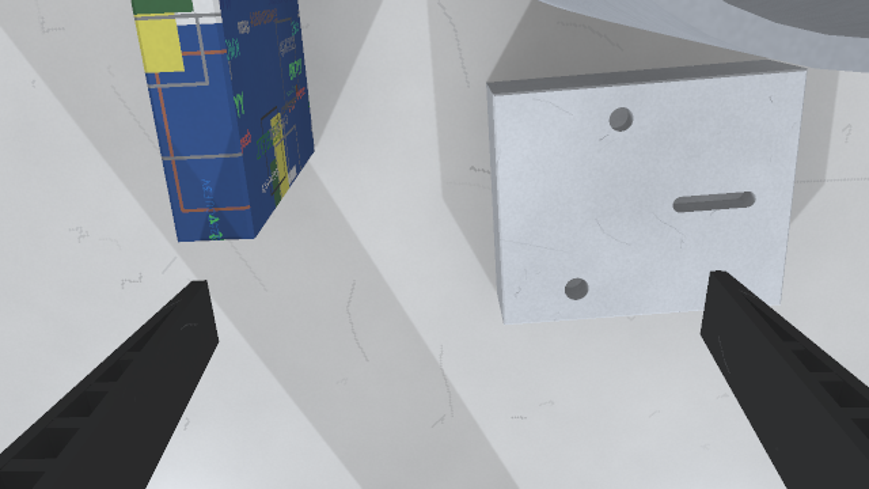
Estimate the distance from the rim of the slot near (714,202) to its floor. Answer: 0.8 cm.
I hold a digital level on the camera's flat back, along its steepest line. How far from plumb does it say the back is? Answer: 69 deg.
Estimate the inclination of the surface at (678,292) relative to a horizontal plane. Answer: 0 deg.
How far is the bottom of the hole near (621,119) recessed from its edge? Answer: 0.5 cm.
